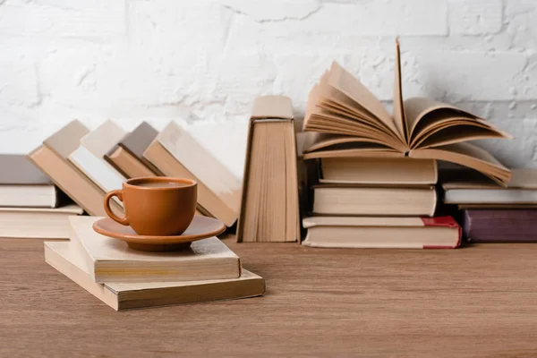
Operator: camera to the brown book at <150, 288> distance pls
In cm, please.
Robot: About 107.7 cm.
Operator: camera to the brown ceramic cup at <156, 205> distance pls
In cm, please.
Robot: About 111.1 cm.
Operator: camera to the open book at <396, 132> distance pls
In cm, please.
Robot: About 130.9 cm.
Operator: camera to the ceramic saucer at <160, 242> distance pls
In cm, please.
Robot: About 110.7 cm.
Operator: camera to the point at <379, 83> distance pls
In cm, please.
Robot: About 153.4 cm.
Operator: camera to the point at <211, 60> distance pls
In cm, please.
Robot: About 153.0 cm.
